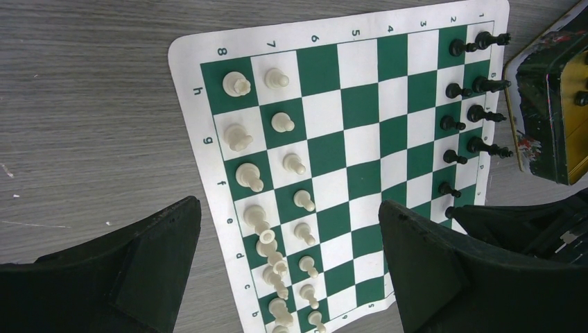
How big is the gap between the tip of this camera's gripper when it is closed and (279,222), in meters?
0.132

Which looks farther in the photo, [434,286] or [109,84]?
[109,84]

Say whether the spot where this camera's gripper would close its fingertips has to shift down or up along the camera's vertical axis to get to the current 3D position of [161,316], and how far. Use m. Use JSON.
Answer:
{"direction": "down", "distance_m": 0.035}

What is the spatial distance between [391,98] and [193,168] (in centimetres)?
18.8

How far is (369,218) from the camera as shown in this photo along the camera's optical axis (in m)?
0.321

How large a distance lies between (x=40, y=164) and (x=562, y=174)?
1.669 feet

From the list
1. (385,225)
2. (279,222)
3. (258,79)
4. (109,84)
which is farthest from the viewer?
(279,222)

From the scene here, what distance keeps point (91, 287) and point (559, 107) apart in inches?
16.02

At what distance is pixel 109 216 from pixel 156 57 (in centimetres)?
12.0

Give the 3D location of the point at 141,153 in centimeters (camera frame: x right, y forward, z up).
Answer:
(-10.9, 21.3, 1.0)

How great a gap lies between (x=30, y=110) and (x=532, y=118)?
0.463 m

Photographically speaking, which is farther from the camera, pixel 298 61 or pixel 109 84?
pixel 298 61

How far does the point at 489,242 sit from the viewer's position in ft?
0.980

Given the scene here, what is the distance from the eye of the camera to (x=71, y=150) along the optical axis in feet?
0.641

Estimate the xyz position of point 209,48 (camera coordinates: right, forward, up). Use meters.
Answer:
(-0.059, 0.208, 0.083)

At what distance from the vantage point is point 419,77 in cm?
28.7

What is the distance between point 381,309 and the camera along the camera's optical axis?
1.235 ft

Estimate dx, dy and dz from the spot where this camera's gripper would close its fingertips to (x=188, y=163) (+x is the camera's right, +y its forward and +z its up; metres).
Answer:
(-0.078, 0.079, 0.021)

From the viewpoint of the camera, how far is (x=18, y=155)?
0.608 feet

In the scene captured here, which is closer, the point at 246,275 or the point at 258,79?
the point at 258,79

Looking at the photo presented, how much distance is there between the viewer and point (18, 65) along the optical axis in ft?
0.563

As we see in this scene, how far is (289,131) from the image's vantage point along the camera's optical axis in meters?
0.252

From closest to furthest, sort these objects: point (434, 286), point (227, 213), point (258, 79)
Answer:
point (434, 286) → point (258, 79) → point (227, 213)

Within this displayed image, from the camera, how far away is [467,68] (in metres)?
0.308

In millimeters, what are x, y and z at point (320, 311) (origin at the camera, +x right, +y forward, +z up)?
(30, 337, -162)

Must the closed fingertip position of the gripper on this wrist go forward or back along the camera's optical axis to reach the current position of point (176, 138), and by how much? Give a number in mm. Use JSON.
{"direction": "forward", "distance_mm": 69}
